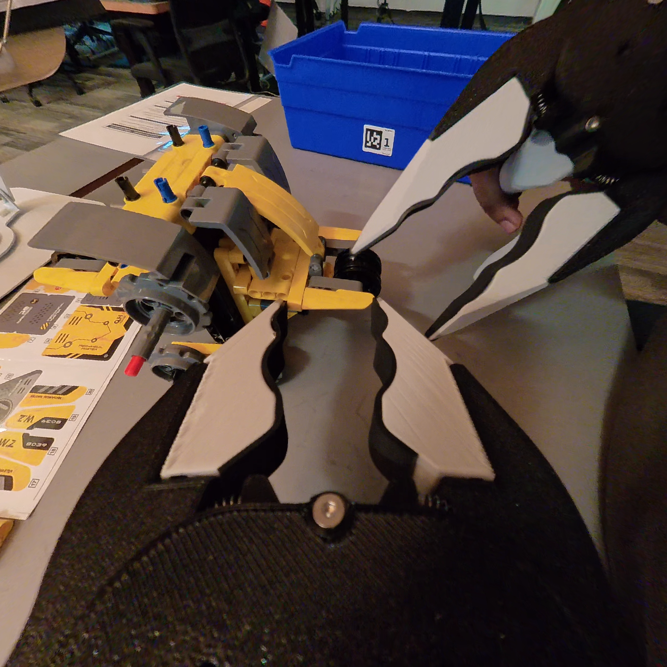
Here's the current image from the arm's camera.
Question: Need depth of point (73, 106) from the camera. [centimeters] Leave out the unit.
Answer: 251.3

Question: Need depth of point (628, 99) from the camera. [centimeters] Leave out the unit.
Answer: 11.5

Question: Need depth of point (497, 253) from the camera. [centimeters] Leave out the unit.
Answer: 18.2

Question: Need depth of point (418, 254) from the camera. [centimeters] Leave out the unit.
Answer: 27.9

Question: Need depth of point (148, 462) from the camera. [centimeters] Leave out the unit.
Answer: 6.4

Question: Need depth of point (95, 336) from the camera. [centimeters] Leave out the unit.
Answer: 22.3

